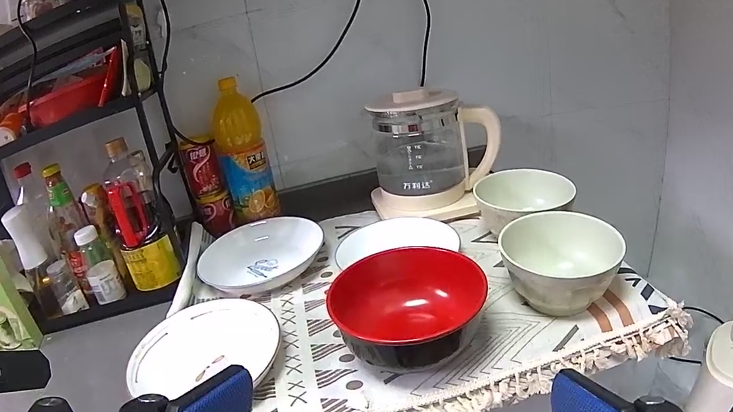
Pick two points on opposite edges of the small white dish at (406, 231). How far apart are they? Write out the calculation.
True size ≈ 16.8 cm
Opposite edges: (336, 248), (454, 230)
Size in the image = √((454 − 336)² + (248 − 230)²) = 119 px
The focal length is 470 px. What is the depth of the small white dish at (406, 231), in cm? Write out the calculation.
Depth = focal length × true size ÷ size in the image = 470 × 16.8 ÷ 119 = 66.4 cm
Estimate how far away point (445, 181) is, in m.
0.71
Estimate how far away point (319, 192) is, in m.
0.83
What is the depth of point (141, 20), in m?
0.58
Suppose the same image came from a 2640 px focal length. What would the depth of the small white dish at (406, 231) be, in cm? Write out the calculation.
Depth = focal length × true size ÷ size in the image = 2640 × 16.8 ÷ 119 = 372.7 cm
